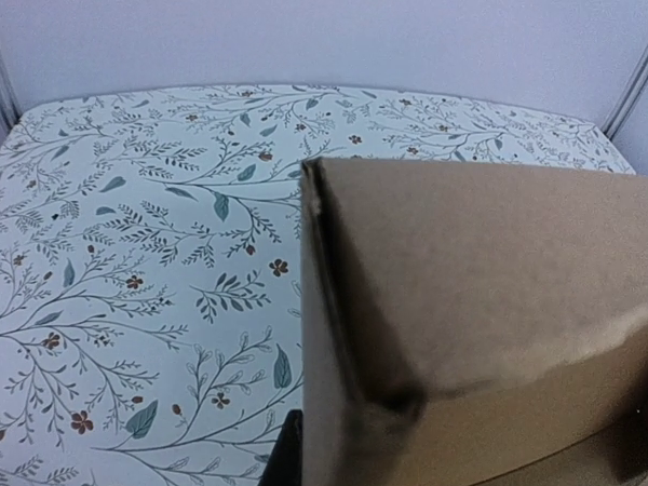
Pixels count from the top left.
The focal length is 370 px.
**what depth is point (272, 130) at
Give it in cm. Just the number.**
44.0

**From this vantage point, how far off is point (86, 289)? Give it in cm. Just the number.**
27.4

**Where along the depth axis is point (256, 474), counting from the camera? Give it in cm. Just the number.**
21.2

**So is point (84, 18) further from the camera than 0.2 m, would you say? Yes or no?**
yes

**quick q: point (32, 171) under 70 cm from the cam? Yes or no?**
yes

